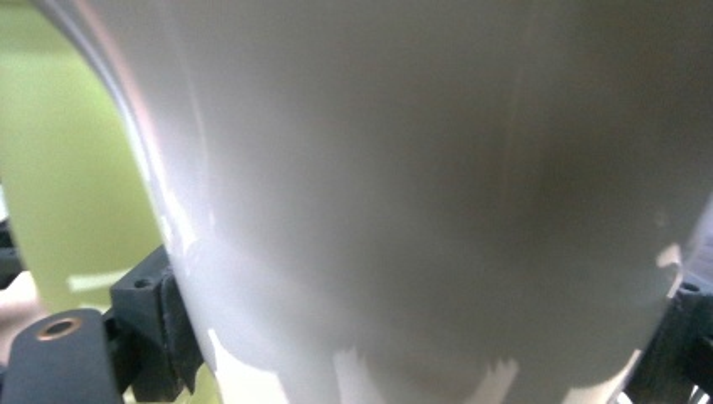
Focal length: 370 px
What's the z-distance of the spot at column 21, row 287 from the camera?
The depth is 30.8 cm.
